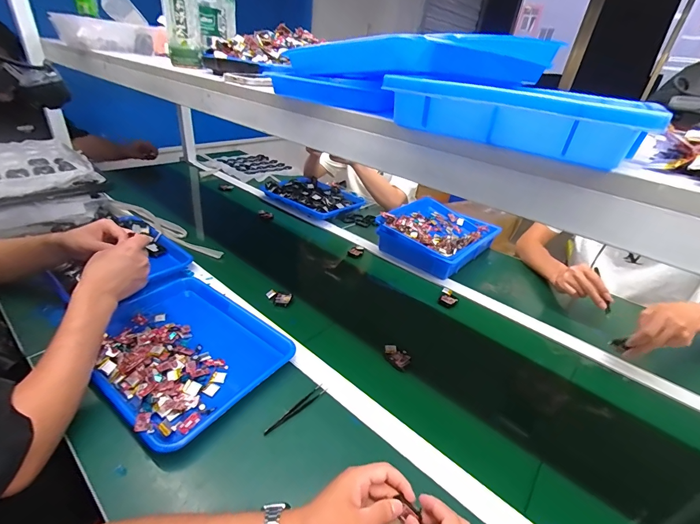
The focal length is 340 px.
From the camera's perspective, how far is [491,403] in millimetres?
1160

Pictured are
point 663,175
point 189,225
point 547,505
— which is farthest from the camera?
point 189,225

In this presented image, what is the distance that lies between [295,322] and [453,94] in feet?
1.777

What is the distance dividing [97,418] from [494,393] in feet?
3.635

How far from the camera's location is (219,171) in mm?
1380

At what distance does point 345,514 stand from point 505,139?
15.32 inches

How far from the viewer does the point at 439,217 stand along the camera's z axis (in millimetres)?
1066

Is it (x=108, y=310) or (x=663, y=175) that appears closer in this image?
(x=663, y=175)

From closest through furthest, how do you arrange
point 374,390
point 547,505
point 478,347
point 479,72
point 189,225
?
1. point 479,72
2. point 547,505
3. point 374,390
4. point 478,347
5. point 189,225

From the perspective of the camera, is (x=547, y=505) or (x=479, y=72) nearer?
(x=479, y=72)

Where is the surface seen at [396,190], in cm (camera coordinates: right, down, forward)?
(16.5, -25.4, 121.3)

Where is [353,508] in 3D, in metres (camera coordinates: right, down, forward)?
(0.004, 0.254, 0.351)

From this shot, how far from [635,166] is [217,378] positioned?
582 millimetres

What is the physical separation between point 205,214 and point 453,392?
4.077 feet

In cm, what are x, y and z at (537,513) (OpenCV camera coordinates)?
(26.3, 35.2, 47.7)

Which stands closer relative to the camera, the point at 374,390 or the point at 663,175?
the point at 663,175

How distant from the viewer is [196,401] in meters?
0.504

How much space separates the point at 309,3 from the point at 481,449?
7.532 feet

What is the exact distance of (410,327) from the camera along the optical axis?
1.273 meters

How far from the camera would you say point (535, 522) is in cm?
47.8

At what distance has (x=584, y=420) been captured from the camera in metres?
0.957

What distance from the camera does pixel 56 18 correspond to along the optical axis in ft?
2.634

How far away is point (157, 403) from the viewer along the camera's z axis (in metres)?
0.491
